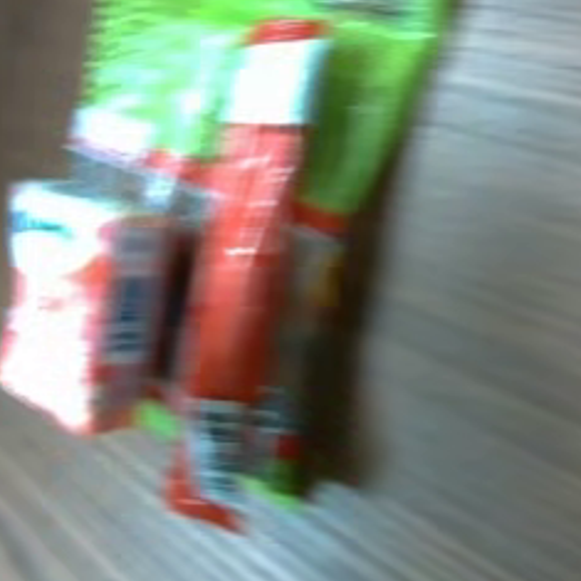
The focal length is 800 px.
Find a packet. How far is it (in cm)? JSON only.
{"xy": [87, 243], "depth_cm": 24.3}
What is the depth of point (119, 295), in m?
0.25
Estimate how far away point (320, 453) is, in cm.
26.4
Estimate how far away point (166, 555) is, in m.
0.31
